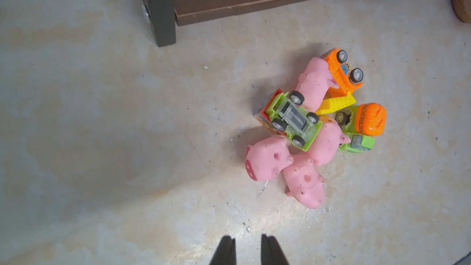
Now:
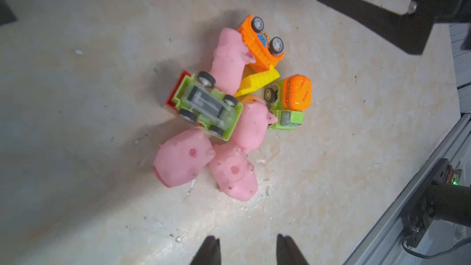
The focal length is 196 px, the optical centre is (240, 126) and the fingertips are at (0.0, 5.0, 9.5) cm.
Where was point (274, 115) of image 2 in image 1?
[348, 136]
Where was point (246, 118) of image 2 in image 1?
[322, 135]
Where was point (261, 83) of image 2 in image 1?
[338, 106]
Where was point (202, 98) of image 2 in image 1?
[292, 112]
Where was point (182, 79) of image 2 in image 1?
[277, 95]
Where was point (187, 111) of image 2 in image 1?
[280, 121]
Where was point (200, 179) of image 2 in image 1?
[272, 182]
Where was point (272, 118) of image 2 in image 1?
[345, 139]
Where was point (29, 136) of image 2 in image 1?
[167, 122]
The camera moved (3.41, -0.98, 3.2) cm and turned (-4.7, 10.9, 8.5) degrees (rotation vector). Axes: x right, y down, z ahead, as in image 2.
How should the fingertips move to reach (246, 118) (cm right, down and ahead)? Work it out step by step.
In image 1: (322, 135)
Lens distortion: small
Corrected for the turn = (322, 135) rotated by (4.7, -10.9, -8.5) degrees = (280, 110)
Parallax in x = 280 - 246 = 34 px
Pixels from centre = 280 - 240 = 40 px
Depth = (focal length * move right - pixels from centre * move ahead) / parallax = (196 * 3.41 - 40 * 3.2) / 34 = (668.36 - 128) / 34 = 540.36 / 34 = 15.9 cm
Right of the camera = (x - centre x) * depth / focal length = (246 - 240) * 15.9 / 196 = 0.5 cm
Down from the camera = (y - centre y) * depth / focal length = (118 - 126) * 15.9 / 196 = -0.6 cm
Offset = (right, down, depth) - fingertips = (0.5, -0.6, 15.9) - (0.0, 5.0, 9.5) = (0.5, -5.6, 6.4) cm
Between the fingers? no
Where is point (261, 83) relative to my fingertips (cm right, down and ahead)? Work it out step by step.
In image 1: (338, 106)
Lens distortion: small
Corrected for the turn = (338, 106) rotated by (4.7, -10.9, -8.5) degrees = (291, 81)
Parallax in x = 291 - 261 = 30 px
Pixels from centre = 291 - 240 = 51 px
Depth = (focal length * move right - pixels from centre * move ahead) / parallax = (196 * 3.41 - 51 * 3.2) / 30 = (668.36 - 163.2) / 30 = 505.16 / 30 = 16.8 cm
Right of the camera ~ 1.8 cm
Down from the camera ~ -3.5 cm
Offset = (right, down, depth) - fingertips = (1.8, -3.5, 16.8) - (0.0, 5.0, 9.5) = (1.8, -8.5, 7.3) cm
Between the fingers? no
